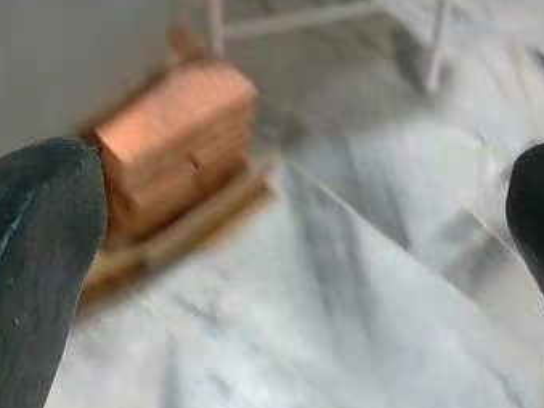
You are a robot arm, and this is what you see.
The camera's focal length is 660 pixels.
Q: distance from camera to the spot at pixel x=429, y=367? Roughly is fine.
A: 0.87 metres
Q: distance from camera to the spot at pixel x=411, y=196? Roughly is fine.
A: 1.03 metres
Q: distance from camera to the spot at pixel x=148, y=259? Roughly is fine.
A: 0.86 metres
Q: distance from camera to the spot at pixel x=183, y=293? Roughly is fine.
A: 0.89 metres
Q: distance from camera to the spot at pixel x=316, y=302? Roughly is fine.
A: 0.90 metres
Q: distance from camera to the spot at pixel x=257, y=373? Roughly is fine.
A: 0.84 metres
Q: Depth to the spot at pixel x=127, y=285, please. Roughly is fine.
A: 0.88 metres
